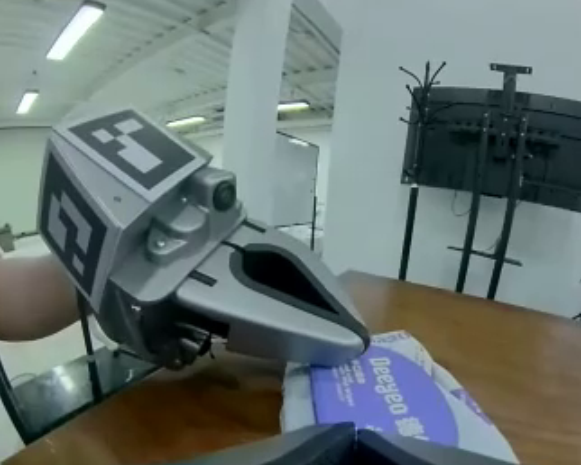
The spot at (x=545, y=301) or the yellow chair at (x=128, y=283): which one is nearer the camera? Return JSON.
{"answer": null}
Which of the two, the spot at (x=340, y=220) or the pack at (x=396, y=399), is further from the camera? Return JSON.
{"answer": "spot at (x=340, y=220)"}
